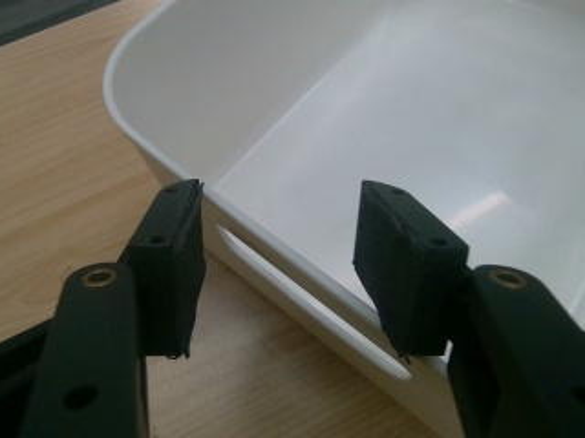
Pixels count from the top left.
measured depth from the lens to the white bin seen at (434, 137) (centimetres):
23
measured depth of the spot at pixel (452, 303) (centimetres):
8
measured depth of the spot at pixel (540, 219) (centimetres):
21
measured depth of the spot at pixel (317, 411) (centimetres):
17
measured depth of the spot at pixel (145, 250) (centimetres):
7
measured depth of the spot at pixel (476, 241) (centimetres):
20
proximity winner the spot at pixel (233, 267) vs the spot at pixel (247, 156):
spot at pixel (233, 267)
